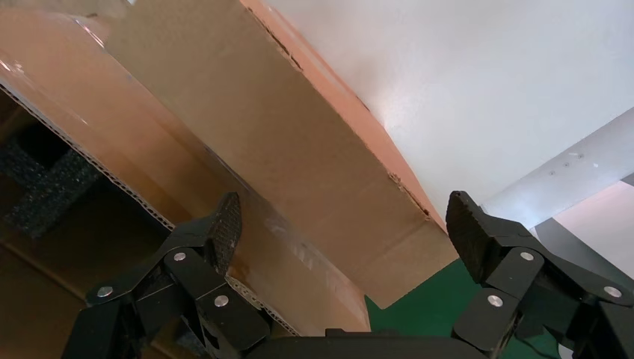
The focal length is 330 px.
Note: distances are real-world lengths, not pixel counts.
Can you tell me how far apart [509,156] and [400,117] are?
0.500ft

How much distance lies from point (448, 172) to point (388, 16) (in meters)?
0.203

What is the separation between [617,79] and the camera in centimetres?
36.6

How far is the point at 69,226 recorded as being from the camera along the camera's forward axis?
0.439 m

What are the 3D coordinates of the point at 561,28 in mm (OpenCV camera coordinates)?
(261, -166, 345)

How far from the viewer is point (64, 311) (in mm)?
394

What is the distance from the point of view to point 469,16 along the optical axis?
0.339 m

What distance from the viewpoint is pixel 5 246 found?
381 mm

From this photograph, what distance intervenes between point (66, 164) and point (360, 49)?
0.354 metres

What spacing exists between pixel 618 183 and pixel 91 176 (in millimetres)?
1024

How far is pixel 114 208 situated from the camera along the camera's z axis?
0.443 metres

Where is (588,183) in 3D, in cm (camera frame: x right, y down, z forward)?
(62.3, 0.0, 74.0)

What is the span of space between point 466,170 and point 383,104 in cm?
14.3

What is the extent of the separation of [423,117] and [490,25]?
116 millimetres

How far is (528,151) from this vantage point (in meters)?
0.405

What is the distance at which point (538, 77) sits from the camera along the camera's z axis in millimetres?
367

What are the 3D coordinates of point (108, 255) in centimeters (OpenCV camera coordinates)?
(-30.2, 10.3, 46.4)

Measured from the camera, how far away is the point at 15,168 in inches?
14.61
